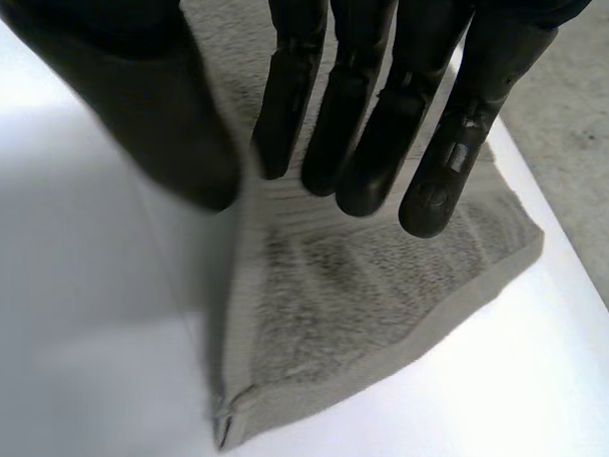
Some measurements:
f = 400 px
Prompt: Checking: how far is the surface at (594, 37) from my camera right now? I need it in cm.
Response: 46.9 cm

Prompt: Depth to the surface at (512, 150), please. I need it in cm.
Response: 51.6 cm

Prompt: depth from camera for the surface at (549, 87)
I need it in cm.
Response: 50.6 cm

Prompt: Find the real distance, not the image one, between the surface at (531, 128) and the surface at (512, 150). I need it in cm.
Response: 4.7 cm

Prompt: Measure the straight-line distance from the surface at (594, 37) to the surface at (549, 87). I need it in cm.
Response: 6.7 cm

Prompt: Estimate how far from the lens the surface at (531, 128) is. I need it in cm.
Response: 52.7 cm

